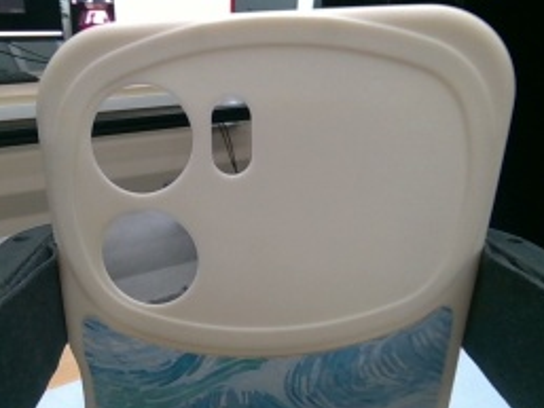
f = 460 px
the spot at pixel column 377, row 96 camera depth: 7.4 cm
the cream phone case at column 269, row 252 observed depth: 7.8 cm
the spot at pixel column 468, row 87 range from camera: 7.6 cm
